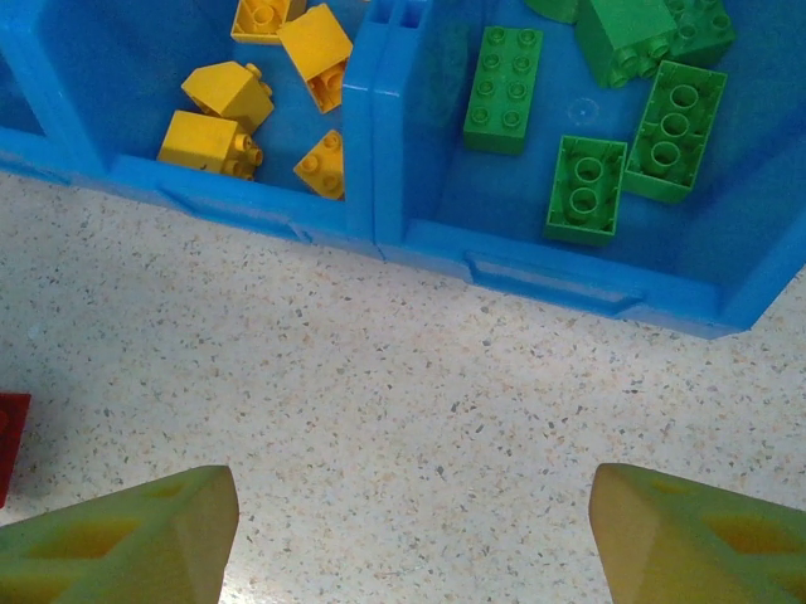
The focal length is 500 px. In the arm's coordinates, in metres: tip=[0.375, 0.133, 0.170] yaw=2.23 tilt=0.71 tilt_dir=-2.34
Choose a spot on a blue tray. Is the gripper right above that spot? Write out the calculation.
Blue tray: pixel (93, 69)
Where the gripper would land: (450, 451)
Gap right in the picture ≈ -0.157 m
Gap up in the picture ≈ 0.176 m
Picture right, in the arm's axes = (cos(yaw), sin(yaw)) = (cos(2.23), sin(2.23)) = (-0.612, 0.790)
Picture up, in the arm's axes = (-sin(yaw), cos(yaw)) = (-0.790, -0.612)
Move = gap right × picture right + gap up × picture up = -0.157 × (-0.612, 0.790) + 0.176 × (-0.790, -0.612) = (-0.043, -0.232) m
Goal = tip + move = (0.375, 0.133) + (-0.043, -0.232) = (0.332, -0.099) m
Length of the move = √((-0.043)² + (-0.232)²) = 0.236 m
Lined up (within 0.02 m)? 0.236 ≥ 0.02, so no
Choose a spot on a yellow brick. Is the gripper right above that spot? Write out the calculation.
Yellow brick: pixel (317, 44)
Where the gripper would land: (450, 451)
Gap right in the picture ≈ -0.062 m
Gap up in the picture ≈ 0.212 m
Picture right, in the arm's axes = (cos(yaw), sin(yaw)) = (cos(2.23), sin(2.23)) = (-0.612, 0.790)
Picture up, in the arm's axes = (-sin(yaw), cos(yaw)) = (-0.790, -0.612)
Move = gap right × picture right + gap up × picture up = -0.062 × (-0.612, 0.790) + 0.212 × (-0.790, -0.612) = (-0.130, -0.179) m
Goal = tip + move = (0.375, 0.133) + (-0.130, -0.179) = (0.245, -0.046) m
Length of the move = √((-0.130)² + (-0.179)²) = 0.221 m
Lined up (within 0.02 m)? 0.221 ≥ 0.02, so no
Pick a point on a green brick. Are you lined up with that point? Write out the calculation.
Green brick: pixel (499, 107)
Where the gripper would land: (450, 451)
Gap right in the picture ≈ 0.032 m
Gap up in the picture ≈ 0.172 m
Picture right, in the arm's axes = (cos(yaw), sin(yaw)) = (cos(2.23), sin(2.23)) = (-0.612, 0.790)
Picture up, in the arm's axes = (-sin(yaw), cos(yaw)) = (-0.790, -0.612)
Move = gap right × picture right + gap up × picture up = 0.032 × (-0.612, 0.790) + 0.172 × (-0.790, -0.612) = (-0.155, -0.080) m
Goal = tip + move = (0.375, 0.133) + (-0.155, -0.080) = (0.220, 0.053) m
Length of the move = √((-0.155)² + (-0.080)²) = 0.174 m
Lined up (within 0.02 m)? 0.174 ≥ 0.02, so no
